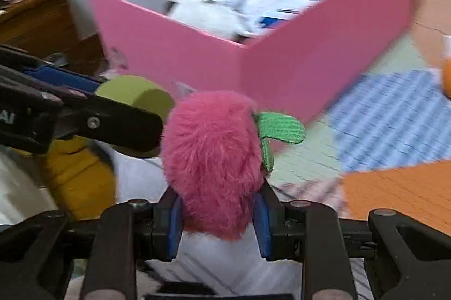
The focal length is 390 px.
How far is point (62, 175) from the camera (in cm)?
121.1
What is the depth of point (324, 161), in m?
0.286
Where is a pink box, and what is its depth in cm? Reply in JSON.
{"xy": [294, 68], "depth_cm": 26.4}
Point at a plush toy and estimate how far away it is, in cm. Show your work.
Pixel: (216, 152)
Edge pixels: (165, 126), (260, 187)
Apparent size = √((260 − 165)² + (187 − 126)²) = 113 px
Physical size ≈ 3.6 cm
Depth = focal length × physical size ÷ apparent size = 390 × 3.6 ÷ 113 = 12.4 cm
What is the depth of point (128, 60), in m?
0.352
